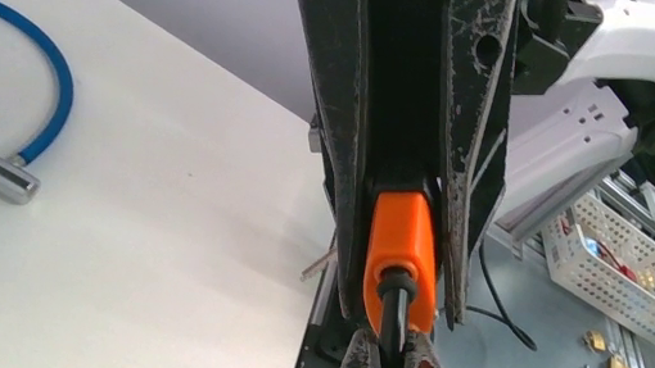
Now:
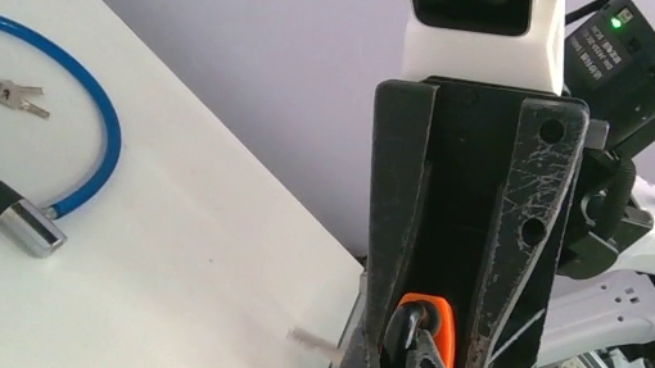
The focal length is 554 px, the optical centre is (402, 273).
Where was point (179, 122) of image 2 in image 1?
[128, 45]
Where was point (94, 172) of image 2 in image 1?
[53, 113]
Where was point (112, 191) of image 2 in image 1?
[75, 127]
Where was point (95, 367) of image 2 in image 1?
[97, 289]
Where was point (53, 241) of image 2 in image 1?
[27, 186]
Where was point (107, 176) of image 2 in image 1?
[66, 114]
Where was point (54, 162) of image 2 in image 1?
[11, 112]
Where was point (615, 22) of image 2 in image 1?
out of view
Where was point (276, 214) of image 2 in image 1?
[249, 116]
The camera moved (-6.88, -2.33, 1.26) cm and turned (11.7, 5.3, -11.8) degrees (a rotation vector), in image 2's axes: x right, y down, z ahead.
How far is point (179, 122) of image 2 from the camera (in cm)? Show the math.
Same point in image 1: (128, 45)
Lens distortion: small
Without the rotation = (128, 45) rotated by (-11.7, -5.3, 11.8) degrees = (124, 107)
Shift in x = 124 − 179 = -55 px
Pixels from centre = 124 − 402 = -278 px
Depth = (focal length × move right − pixels from centre × move ahead) / shift = (554 × (-6.88) − (-278) × 1.26) / (-55) = (-3811.52 − (-350.28)) / (-55) = -3461.24 / (-55) = 62.9 cm
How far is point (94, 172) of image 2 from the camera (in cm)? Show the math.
Same point in image 1: (53, 113)
Lens distortion: small
Without the rotation = (53, 113) rotated by (-11.7, -5.3, 11.8) degrees = (28, 151)
Shift in x = 28 − 94 = -66 px
Pixels from centre = 28 − 402 = -374 px
Depth = (focal length × move right − pixels from centre × move ahead) / shift = (554 × (-6.88) − (-374) × 1.26) / (-66) = (-3811.52 − (-471.24)) / (-66) = -3340.28 / (-66) = 50.6 cm
